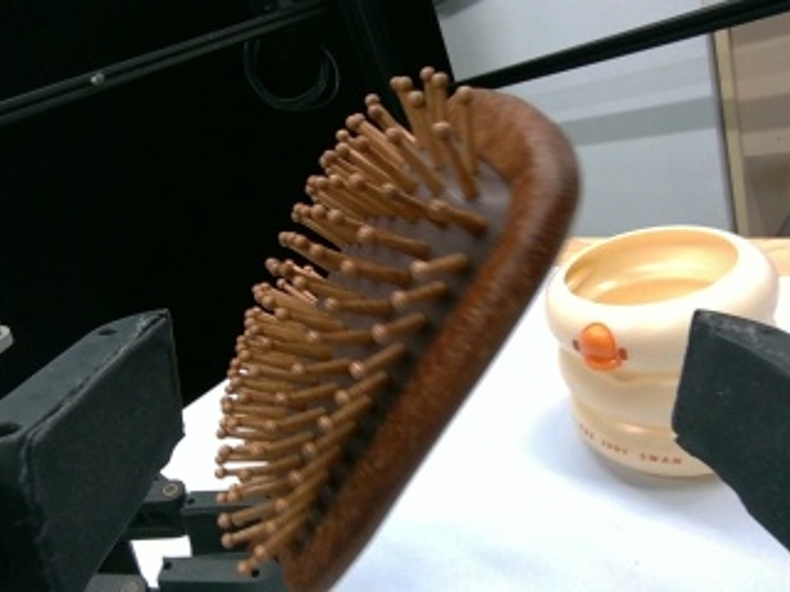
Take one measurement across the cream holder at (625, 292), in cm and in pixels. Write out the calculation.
Physical span ≈ 12.2 cm
Opposite edges: (599, 449), (690, 228)
Apparent span = √((690 - 599)² + (449 - 228)²) = 239 px
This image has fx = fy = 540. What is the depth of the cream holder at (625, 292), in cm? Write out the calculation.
Depth = focal length · physical span / apparent span = 540 · 12.2 / 239 = 27.6 cm
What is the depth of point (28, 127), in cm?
109.6
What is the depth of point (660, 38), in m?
0.969
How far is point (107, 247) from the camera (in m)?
1.237
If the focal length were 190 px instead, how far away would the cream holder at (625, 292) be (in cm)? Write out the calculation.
Depth = focal length · physical span / apparent span = 190 · 12.2 / 239 = 9.7 cm
